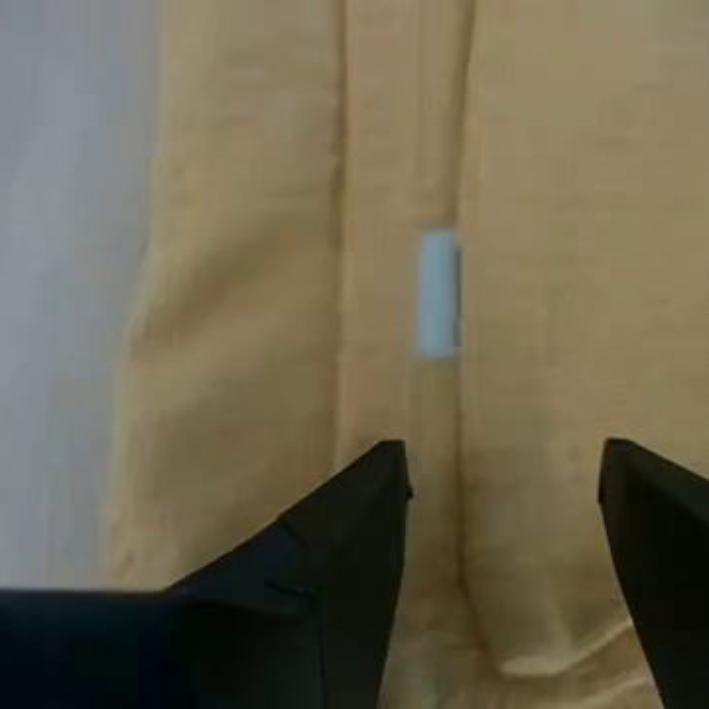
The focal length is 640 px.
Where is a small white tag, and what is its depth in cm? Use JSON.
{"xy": [440, 294], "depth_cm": 13.7}
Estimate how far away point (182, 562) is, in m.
0.12
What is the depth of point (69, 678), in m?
0.04
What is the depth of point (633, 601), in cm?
9.0
